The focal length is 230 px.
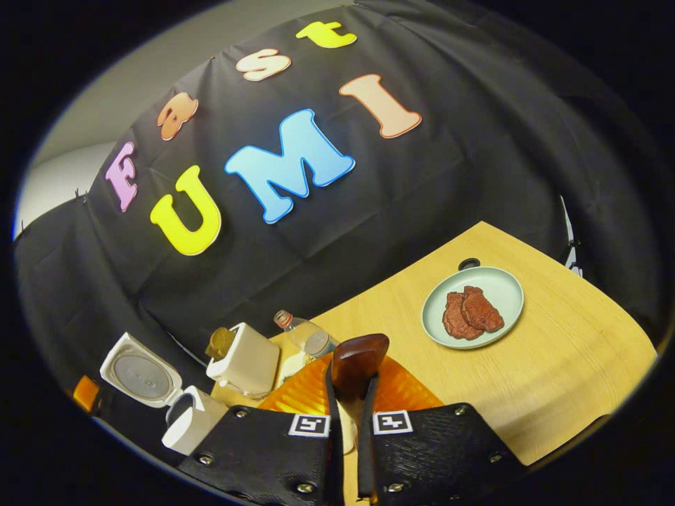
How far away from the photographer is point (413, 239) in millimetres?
707

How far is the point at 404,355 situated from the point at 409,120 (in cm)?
74.6

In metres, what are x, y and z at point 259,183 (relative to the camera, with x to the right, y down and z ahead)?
(-0.266, -0.267, 0.705)

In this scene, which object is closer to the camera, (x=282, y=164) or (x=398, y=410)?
(x=398, y=410)

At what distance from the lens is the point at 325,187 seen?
27.03 inches

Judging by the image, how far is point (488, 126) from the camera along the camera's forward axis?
0.532m

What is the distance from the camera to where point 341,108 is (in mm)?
610

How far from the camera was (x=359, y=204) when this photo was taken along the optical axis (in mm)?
692

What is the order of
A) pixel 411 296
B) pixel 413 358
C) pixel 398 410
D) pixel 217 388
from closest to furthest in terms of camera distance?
pixel 398 410
pixel 413 358
pixel 411 296
pixel 217 388

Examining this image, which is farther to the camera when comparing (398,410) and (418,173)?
(418,173)

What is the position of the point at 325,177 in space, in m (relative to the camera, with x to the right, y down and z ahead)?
(-0.038, -0.270, 0.683)

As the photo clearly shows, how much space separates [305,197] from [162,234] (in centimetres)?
65.9

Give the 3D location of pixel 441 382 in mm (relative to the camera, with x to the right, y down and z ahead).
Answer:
(167, 241, 287)

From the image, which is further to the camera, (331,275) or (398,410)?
(331,275)

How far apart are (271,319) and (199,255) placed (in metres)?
0.409

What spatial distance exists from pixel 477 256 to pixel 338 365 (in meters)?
0.508

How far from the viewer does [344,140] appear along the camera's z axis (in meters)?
0.642

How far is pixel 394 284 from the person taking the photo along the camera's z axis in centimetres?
61.6

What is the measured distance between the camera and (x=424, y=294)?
1.645 feet

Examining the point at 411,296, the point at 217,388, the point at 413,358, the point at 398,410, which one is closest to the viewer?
the point at 398,410

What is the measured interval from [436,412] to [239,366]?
580mm

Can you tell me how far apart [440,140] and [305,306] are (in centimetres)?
81.0

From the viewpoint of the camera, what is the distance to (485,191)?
2.027ft
